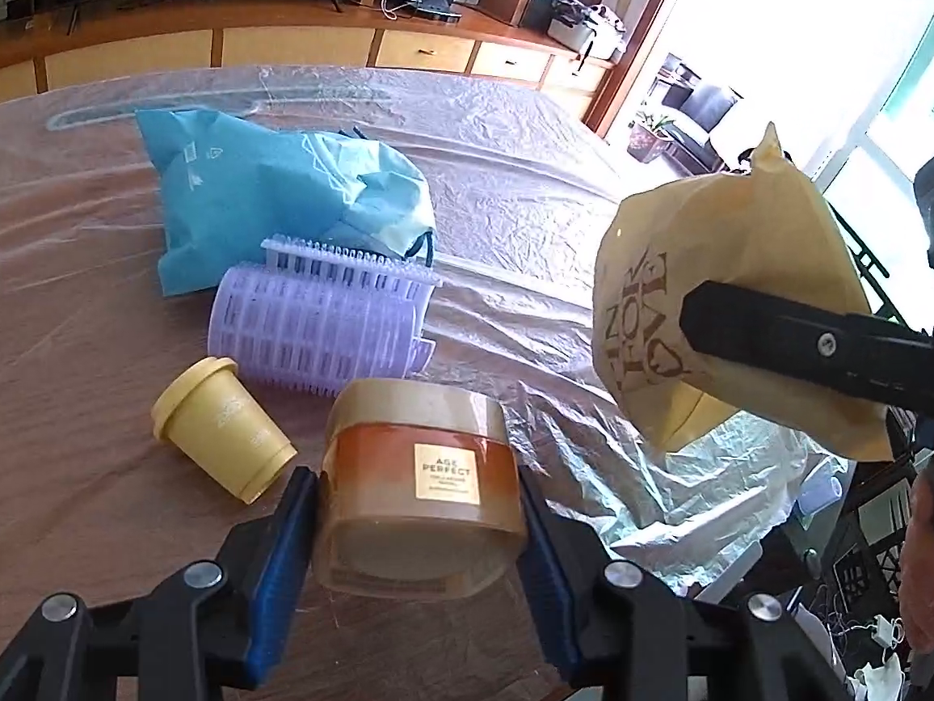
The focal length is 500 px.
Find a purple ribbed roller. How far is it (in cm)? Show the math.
Pixel: (326, 322)
Opposite edges: (214, 297), (422, 338)
Apparent span = sqrt((422 - 214)^2 + (338 - 297)^2) = 212 px
Physical span ≈ 7.5 cm
Depth = focal length * physical span / apparent span = 500 * 7.5 / 212 = 17.7 cm
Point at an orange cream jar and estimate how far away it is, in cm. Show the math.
Pixel: (423, 483)
Opposite edges: (320, 481), (520, 501)
Apparent span = sqrt((520 - 320)^2 + (501 - 481)^2) = 201 px
Physical span ≈ 4.2 cm
Depth = focal length * physical span / apparent span = 500 * 4.2 / 201 = 10.4 cm
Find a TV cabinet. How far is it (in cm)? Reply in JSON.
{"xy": [132, 55], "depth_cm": 112.3}
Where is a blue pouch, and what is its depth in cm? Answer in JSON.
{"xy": [270, 192], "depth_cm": 18.3}
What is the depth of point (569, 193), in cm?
34.7
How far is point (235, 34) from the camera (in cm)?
125.3
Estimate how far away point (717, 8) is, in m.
2.07
